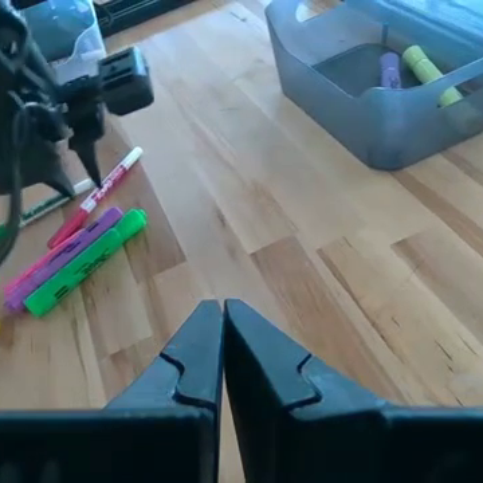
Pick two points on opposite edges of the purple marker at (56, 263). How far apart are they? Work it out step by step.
Physical size ≈ 12.1 cm
Edge pixels: (7, 308), (117, 208)
Apparent size = √((117 − 7)² + (308 − 208)²) = 149 px
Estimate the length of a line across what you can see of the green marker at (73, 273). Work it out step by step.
Physical size ≈ 11.9 cm
Edge pixels: (29, 311), (144, 214)
Apparent size = √((144 − 29)² + (311 − 214)²) = 150 px
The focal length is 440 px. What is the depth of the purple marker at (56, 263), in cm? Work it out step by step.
Depth = focal length × physical size / apparent size = 440 × 12.1 / 149 = 35.7 cm
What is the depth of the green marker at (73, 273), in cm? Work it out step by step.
Depth = focal length × physical size / apparent size = 440 × 11.9 / 150 = 34.9 cm
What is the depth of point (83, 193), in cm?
42.5
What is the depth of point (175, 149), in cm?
43.6
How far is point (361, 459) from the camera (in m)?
0.041
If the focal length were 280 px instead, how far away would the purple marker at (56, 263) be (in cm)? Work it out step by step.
Depth = focal length × physical size / apparent size = 280 × 12.1 / 149 = 22.7 cm
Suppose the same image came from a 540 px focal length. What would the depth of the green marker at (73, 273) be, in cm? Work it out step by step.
Depth = focal length × physical size / apparent size = 540 × 11.9 / 150 = 42.8 cm
